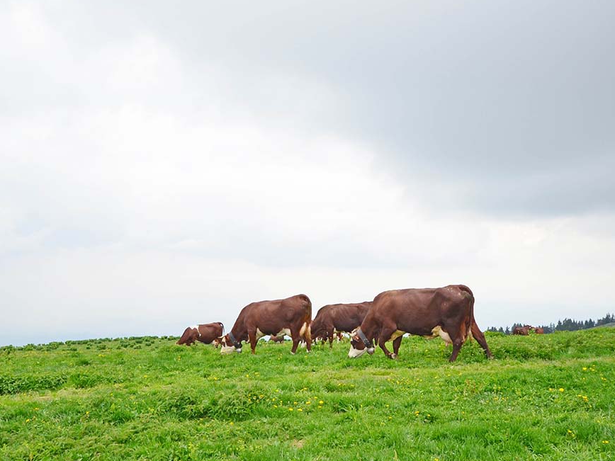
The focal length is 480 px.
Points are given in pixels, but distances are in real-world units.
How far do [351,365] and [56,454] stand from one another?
11615 millimetres

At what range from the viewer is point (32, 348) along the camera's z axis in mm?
34236

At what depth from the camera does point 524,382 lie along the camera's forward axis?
41.8 ft

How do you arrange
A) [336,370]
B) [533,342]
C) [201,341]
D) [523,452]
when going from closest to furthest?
1. [523,452]
2. [336,370]
3. [533,342]
4. [201,341]

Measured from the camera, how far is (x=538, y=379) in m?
12.8

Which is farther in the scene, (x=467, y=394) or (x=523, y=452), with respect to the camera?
(x=467, y=394)

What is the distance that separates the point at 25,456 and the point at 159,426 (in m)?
2.50

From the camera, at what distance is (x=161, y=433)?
9593 millimetres

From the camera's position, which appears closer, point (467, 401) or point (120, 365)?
point (467, 401)

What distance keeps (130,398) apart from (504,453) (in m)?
9.08

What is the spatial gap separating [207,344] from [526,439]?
3075 cm

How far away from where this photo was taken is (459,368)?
52.8 ft

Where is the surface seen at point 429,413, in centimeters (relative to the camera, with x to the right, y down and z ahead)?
(263, 397, 1029)

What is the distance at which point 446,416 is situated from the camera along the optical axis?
33.4 feet

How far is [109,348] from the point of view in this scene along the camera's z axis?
1277 inches

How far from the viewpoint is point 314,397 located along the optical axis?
1208 centimetres

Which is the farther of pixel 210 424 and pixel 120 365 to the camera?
pixel 120 365

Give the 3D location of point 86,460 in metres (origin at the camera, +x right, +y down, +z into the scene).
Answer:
(-4.00, 4.19, 8.44)

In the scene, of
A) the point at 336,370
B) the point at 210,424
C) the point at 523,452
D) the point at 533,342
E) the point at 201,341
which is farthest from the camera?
the point at 201,341

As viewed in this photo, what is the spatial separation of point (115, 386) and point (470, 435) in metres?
11.3

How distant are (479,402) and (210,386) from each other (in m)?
7.34

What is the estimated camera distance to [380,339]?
20131 millimetres

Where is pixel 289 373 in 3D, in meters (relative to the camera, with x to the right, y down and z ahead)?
(-0.67, 5.28, 17.32)
